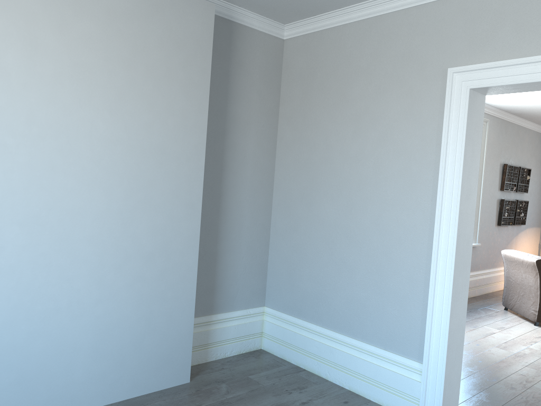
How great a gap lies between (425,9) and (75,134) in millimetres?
2295

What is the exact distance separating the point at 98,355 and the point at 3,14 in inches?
76.4

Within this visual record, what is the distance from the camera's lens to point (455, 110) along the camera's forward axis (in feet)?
9.30

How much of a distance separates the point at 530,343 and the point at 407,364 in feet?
8.11

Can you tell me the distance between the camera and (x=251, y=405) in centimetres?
299

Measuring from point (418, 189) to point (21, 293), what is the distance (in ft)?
7.90

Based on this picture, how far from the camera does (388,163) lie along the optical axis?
320cm

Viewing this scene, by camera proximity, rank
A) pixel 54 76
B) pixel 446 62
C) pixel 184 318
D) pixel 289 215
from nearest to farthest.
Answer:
pixel 54 76 < pixel 446 62 < pixel 184 318 < pixel 289 215

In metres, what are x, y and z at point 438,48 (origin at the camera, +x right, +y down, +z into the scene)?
(1.06, -0.95, 2.95)

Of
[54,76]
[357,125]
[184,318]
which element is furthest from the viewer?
[357,125]

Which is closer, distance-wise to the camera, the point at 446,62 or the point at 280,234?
the point at 446,62

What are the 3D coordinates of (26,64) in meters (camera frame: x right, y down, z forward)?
(-1.26, -0.70, 2.43)

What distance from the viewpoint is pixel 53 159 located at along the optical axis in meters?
2.55

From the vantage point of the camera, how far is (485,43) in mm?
2733

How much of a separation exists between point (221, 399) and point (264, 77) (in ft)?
8.10

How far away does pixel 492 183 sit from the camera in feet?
23.1

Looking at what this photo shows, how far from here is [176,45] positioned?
300cm

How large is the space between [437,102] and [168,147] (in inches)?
68.1

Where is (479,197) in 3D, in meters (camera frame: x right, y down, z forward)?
(3.01, -0.04, 6.73)

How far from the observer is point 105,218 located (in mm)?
2771

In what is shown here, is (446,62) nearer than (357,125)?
Yes

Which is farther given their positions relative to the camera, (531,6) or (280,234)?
(280,234)

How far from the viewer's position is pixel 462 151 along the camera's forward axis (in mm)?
2801
